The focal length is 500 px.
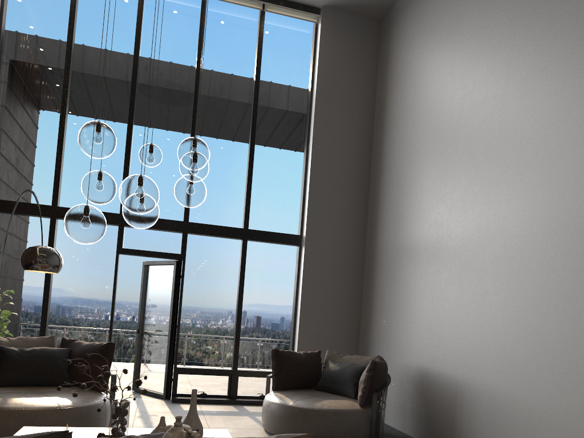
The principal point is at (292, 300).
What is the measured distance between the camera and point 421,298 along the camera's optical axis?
5.81 meters

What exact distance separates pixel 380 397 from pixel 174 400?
2971 millimetres

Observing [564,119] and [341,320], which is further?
[341,320]

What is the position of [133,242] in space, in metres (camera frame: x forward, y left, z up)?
(6.95, 2.20, 0.81)

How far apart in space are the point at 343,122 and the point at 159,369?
4.55 meters

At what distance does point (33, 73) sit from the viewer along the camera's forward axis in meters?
6.66

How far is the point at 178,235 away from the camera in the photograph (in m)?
7.11

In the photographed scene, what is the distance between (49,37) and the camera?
6.72 metres

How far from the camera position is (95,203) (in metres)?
3.51

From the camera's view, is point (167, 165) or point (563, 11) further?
point (167, 165)

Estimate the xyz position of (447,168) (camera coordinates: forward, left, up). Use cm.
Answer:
(550, -171, 145)

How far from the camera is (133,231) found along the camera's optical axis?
695 centimetres

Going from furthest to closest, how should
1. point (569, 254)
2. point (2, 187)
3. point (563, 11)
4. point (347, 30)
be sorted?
point (347, 30) > point (2, 187) > point (563, 11) > point (569, 254)

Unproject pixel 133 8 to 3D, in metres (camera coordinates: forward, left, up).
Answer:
(7.01, 2.23, 4.10)

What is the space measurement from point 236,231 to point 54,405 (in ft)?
12.3

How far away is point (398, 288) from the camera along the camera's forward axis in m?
6.41

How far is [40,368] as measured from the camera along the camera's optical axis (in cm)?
488

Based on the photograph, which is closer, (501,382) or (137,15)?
(501,382)

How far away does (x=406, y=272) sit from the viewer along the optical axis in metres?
6.23

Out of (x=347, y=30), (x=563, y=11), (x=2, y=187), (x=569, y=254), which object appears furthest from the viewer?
(x=347, y=30)

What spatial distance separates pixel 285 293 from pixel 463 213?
3114mm

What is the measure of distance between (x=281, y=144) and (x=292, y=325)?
273 cm

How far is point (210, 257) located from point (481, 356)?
4.07m
